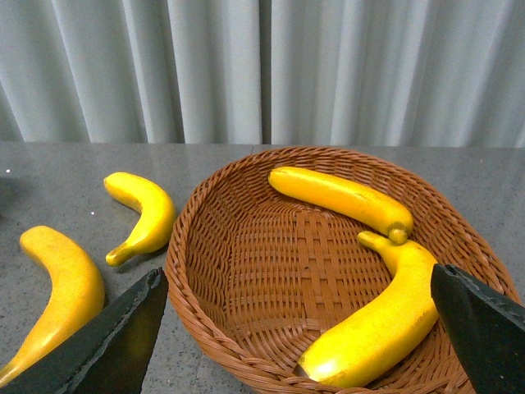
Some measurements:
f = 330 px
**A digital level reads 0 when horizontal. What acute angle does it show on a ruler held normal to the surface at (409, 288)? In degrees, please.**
83

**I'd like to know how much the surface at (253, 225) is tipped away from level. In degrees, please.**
4

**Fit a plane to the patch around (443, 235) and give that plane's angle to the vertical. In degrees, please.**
21

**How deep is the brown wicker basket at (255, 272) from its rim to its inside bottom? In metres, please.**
0.06

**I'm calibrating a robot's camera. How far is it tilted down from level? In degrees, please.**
30

